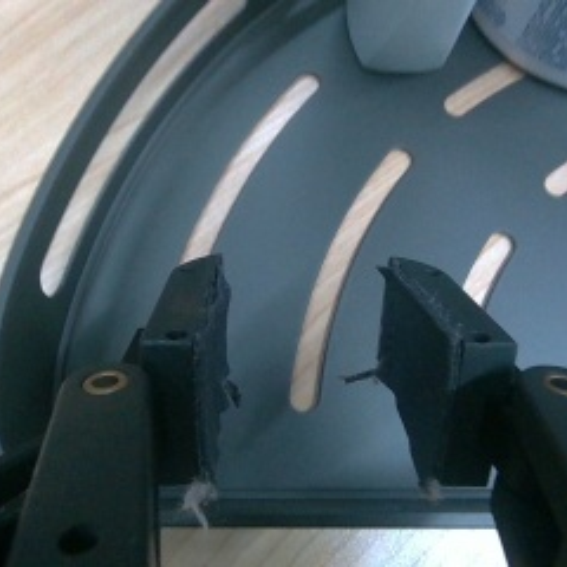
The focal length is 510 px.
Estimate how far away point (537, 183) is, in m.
0.160
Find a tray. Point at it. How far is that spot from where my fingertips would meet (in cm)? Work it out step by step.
Where the fingertips would meet: pixel (301, 318), depth: about 11.4 cm
Tray: pixel (315, 466), depth: about 13.8 cm
Forward = object depth - fingertip depth = 13.8 - 11.4 = 2.4 cm
Right of the fingertips: about 0.6 cm
Down from the fingertips: about 4.2 cm
Straight-line distance = sqrt(forward^2 + right^2 + down^2) = sqrt(2.4^2 + 0.6^2 + 4.2^2) = 4.9 cm
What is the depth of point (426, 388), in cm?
8.0
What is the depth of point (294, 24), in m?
0.177
